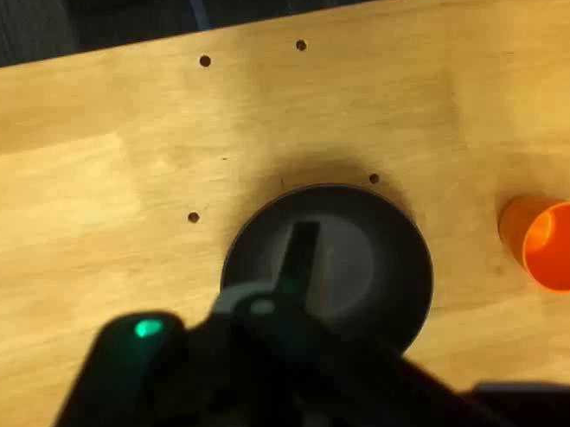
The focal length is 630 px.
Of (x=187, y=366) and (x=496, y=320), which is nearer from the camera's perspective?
(x=187, y=366)

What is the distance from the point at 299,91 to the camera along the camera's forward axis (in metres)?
0.545

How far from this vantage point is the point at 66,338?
1.933 ft

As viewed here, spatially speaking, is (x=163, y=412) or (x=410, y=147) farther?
(x=410, y=147)

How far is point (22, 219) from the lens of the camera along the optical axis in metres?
0.565

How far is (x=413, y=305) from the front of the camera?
54.8 cm

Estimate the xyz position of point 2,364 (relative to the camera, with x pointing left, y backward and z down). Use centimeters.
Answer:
(23.8, -59.2, 12.8)

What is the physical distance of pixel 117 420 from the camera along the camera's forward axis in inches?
3.61

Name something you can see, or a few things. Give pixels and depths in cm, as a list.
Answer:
- bench (39, 176): 55.7 cm
- black bowl (378, 263): 57.7 cm

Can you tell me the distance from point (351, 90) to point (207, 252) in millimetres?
191

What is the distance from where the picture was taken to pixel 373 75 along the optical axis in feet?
1.781

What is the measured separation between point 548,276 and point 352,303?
0.589ft

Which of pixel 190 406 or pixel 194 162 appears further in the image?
pixel 194 162

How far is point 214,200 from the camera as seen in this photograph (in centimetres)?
56.5

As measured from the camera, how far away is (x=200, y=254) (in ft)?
1.888

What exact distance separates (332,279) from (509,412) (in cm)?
49.6

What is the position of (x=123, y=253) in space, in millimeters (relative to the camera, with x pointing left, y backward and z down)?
(136, -574, 34)
